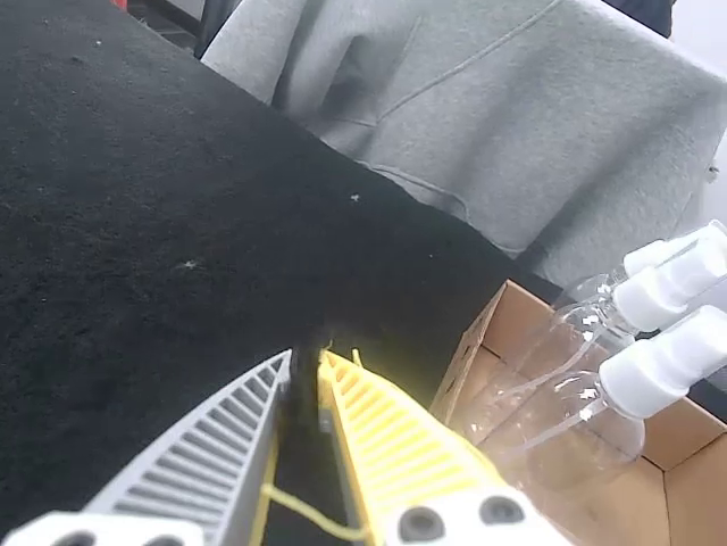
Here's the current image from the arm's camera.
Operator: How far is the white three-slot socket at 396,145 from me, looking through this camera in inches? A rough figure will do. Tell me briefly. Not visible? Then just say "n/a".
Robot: n/a
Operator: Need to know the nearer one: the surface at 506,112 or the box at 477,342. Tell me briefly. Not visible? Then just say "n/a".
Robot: It's the box at 477,342.
